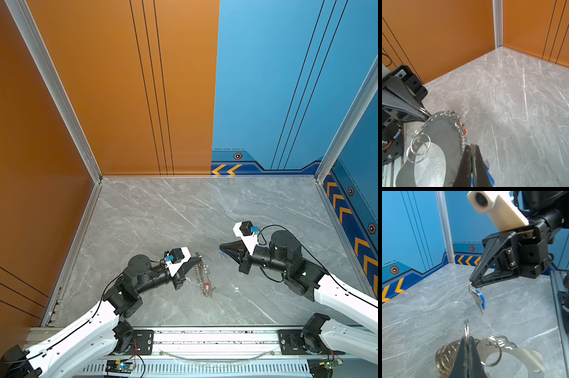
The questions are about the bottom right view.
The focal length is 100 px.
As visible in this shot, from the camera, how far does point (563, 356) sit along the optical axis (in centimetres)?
28.9

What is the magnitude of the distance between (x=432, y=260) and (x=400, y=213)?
0.314 metres

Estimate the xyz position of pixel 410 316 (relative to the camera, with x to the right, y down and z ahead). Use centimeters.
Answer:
(-26.9, 12.1, 41.2)

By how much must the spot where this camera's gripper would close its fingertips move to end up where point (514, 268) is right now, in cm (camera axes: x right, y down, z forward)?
(6.8, -7.3, 7.2)

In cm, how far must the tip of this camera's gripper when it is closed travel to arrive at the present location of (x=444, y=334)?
28.4

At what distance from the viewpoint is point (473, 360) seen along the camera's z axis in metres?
0.067

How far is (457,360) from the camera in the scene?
6.8 centimetres

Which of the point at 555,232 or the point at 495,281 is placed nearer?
the point at 495,281

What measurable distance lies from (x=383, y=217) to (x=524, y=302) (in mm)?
734

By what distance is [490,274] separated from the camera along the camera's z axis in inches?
7.09

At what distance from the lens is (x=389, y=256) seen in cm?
51.3

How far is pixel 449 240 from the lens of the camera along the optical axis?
844mm

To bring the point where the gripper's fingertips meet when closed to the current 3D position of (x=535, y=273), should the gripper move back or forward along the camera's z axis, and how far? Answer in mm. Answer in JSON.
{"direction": "forward", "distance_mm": 60}

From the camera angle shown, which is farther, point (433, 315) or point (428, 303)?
point (428, 303)

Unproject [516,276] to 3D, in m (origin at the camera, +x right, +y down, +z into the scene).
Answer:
(0.065, -0.012, 0.174)

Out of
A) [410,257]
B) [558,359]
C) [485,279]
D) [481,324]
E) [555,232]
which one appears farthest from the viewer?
[410,257]

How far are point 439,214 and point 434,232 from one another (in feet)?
0.456

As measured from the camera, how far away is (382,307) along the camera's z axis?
46.5 centimetres

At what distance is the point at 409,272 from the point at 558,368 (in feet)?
2.455

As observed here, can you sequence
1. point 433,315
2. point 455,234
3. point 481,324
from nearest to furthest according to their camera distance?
point 481,324, point 433,315, point 455,234

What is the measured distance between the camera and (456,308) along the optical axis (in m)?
0.435

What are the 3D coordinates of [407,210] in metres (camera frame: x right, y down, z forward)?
(-0.381, -0.389, 0.548)

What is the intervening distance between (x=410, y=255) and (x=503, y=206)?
64.4 centimetres

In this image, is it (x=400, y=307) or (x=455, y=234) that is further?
(x=455, y=234)

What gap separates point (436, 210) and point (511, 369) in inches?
35.45

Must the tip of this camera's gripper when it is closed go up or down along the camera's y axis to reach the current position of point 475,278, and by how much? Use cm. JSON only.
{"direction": "up", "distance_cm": 5.8}

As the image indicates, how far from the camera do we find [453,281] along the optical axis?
62.3 cm
